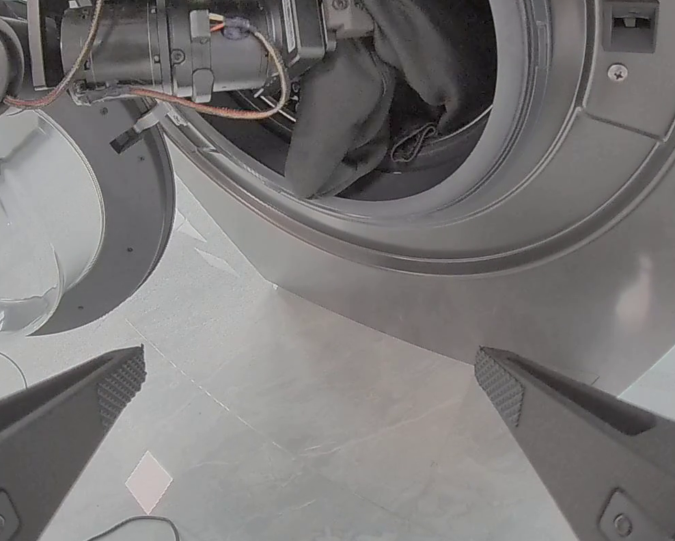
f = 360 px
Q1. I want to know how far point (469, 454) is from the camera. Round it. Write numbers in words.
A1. Forty-five centimetres.

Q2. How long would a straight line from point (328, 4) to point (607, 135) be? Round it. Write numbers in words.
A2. Sixteen centimetres.

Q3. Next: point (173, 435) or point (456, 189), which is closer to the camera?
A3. Point (456, 189).

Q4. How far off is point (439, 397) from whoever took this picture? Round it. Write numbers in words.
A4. Fifty centimetres.

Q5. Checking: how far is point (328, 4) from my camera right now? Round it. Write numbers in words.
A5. Sixteen centimetres.

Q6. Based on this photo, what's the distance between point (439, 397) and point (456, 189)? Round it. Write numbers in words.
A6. Thirty-seven centimetres.

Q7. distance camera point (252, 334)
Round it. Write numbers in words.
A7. Sixty-six centimetres.

